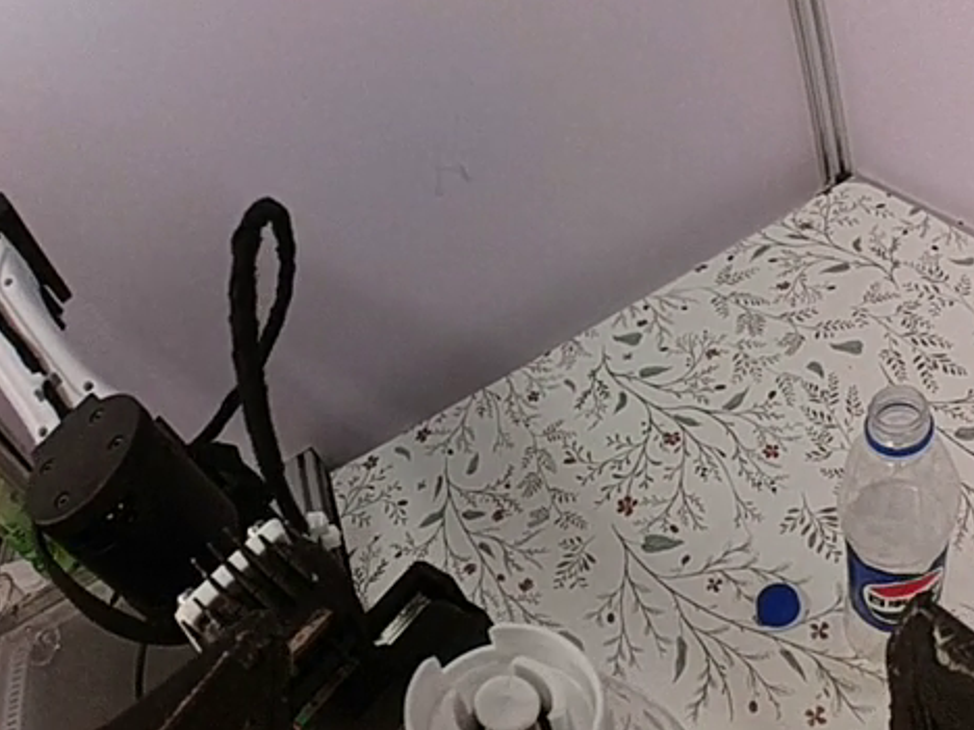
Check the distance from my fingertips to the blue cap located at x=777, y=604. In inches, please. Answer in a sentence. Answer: Right now, the blue cap located at x=777, y=604 is 16.1 in from the gripper tips.
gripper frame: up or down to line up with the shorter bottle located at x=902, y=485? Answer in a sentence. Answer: In the gripper's frame, pointing straight at the shorter bottle located at x=902, y=485 requires the gripper to move down.
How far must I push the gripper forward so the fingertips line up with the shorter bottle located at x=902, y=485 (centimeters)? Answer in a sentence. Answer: Ignoring sideways offset, the shorter bottle located at x=902, y=485 is ahead of the fingertips along the approach axis by 15.1 cm.
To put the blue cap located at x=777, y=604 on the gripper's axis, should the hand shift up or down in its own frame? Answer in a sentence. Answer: In the gripper frame, the vertical direction toward the blue cap located at x=777, y=604 is down.
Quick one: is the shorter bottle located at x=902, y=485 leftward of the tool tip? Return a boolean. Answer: false
